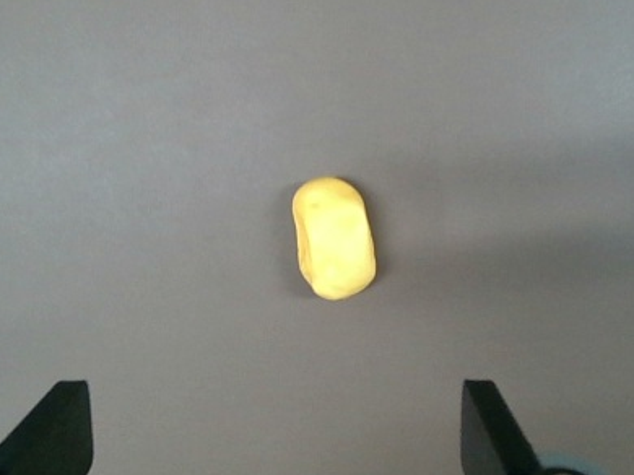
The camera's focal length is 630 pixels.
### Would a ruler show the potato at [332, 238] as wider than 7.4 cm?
no

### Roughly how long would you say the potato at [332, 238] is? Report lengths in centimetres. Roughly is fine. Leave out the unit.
9

